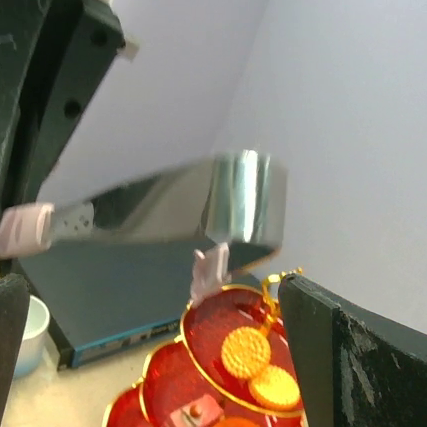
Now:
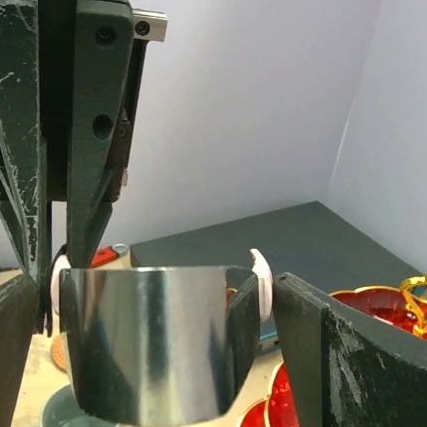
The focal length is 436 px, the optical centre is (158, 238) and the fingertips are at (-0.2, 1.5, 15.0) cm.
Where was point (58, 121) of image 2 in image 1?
[33, 93]
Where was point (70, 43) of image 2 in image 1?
[66, 34]
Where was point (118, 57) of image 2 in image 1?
[102, 60]
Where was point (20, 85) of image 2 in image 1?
[14, 52]
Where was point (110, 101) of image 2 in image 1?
[84, 91]
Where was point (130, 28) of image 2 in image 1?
[119, 42]
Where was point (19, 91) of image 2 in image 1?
[12, 57]
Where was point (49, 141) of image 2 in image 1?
[21, 107]
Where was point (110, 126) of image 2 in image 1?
[77, 111]
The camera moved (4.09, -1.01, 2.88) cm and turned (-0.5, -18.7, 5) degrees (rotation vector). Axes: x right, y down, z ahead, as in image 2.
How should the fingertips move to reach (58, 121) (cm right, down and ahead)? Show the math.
Match in image 1: (33, 93)
Lens distortion: small
Without the rotation = (33, 93) rotated by (0.5, 18.7, -5) degrees = (167, 100)
Parallax in x = 167 - 58 = 109 px
Pixels from centre = 167 - 158 = 9 px
Depth = (focal length · move right - pixels from centre · move ahead) / parallax = (436 · 4.09 - 9 · 2.88) / 109 = (1783.24 - 25.92) / 109 = 1757.32 / 109 = 16.1 cm
Right of the camera = (x - centre x) · depth / focal length = (58 - 158) · 16.1 / 436 = -3.7 cm
Down from the camera = (y - centre y) · depth / focal length = (121 - 238) · 16.1 / 436 = -4.3 cm
Offset = (right, down, depth) - fingertips = (-3.7, -4.3, 16.1) - (-0.2, 1.5, 15.0) = (-3.5, -5.8, 1.1) cm
Between the fingers? no
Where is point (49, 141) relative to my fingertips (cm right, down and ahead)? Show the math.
Match in image 1: (21, 107)
Lens distortion: small
Without the rotation = (21, 107) rotated by (0.5, 18.7, -5) degrees = (157, 115)
Parallax in x = 157 - 49 = 108 px
Pixels from centre = 157 - 158 = -1 px
Depth = (focal length · move right - pixels from centre · move ahead) / parallax = (436 · 4.09 - (-1) · 2.88) / 108 = (1783.24 - (-2.88)) / 108 = 1786.12 / 108 = 16.5 cm
Right of the camera = (x - centre x) · depth / focal length = (49 - 158) · 16.5 / 436 = -4.1 cm
Down from the camera = (y - centre y) · depth / focal length = (141 - 238) · 16.5 / 436 = -3.7 cm
Offset = (right, down, depth) - fingertips = (-4.1, -3.7, 16.5) - (-0.2, 1.5, 15.0) = (-3.9, -5.2, 1.5) cm
Between the fingers? no
